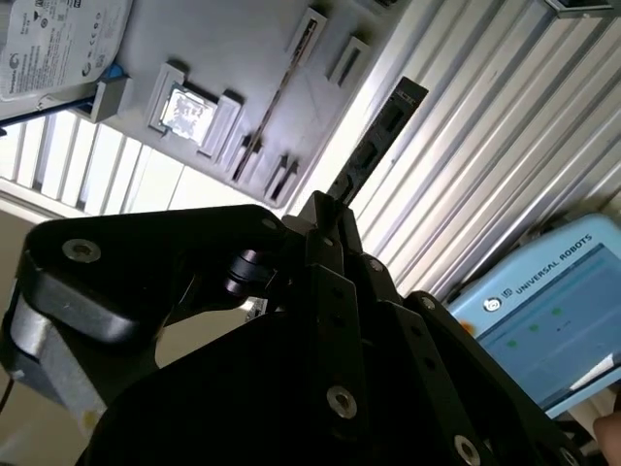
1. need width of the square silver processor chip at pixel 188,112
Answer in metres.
~0.036 m.
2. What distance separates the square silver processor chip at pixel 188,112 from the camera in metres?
~0.303 m.
